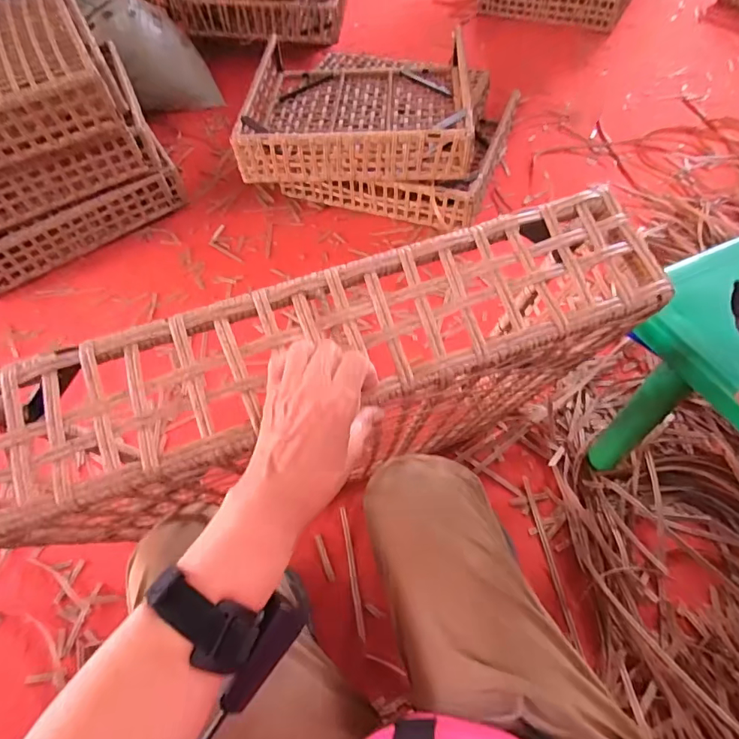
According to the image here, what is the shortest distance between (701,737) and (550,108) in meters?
1.88

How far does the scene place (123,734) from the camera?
23.1cm

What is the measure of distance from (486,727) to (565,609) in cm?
57.2

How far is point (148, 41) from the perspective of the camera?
165.0cm

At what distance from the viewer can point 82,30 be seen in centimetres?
121.1

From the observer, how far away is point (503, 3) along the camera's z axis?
6.966 ft

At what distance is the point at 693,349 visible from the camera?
0.55 meters

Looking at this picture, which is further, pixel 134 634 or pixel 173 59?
pixel 173 59

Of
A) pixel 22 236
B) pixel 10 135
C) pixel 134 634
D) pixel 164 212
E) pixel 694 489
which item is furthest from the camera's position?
pixel 164 212

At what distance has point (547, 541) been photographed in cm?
89.5

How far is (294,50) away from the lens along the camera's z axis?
73.64 inches

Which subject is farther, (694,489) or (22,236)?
(22,236)

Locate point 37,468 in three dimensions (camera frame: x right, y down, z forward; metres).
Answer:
(-0.253, 0.075, 0.350)

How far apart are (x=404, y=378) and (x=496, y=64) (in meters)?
2.10

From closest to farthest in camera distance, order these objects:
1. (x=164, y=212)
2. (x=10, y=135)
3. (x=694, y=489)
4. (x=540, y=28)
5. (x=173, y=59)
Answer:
1. (x=694, y=489)
2. (x=10, y=135)
3. (x=164, y=212)
4. (x=173, y=59)
5. (x=540, y=28)

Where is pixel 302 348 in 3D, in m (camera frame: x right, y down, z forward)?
(-0.052, -0.016, 0.353)

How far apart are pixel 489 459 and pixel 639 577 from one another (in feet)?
1.11

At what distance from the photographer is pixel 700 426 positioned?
100.5 cm

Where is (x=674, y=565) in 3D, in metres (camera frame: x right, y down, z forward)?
(0.573, 0.367, 0.860)

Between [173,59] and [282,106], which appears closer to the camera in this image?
[282,106]

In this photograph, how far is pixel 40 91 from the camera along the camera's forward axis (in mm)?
1018

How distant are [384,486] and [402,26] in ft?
8.08

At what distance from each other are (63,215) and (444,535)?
136.9 centimetres
